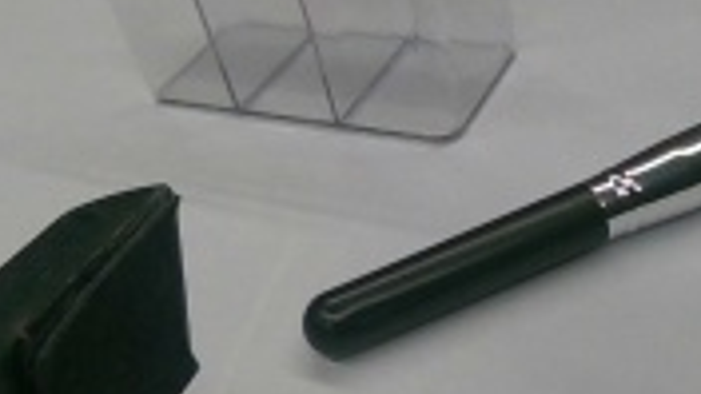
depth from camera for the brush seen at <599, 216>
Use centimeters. 21.3 centimeters.
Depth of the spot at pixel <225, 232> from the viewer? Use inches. 10.5 inches.
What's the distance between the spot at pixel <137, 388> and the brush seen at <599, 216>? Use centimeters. 15.1 centimeters.
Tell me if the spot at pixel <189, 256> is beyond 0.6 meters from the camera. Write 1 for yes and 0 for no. 0
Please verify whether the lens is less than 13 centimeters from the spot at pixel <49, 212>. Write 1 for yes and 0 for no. 0
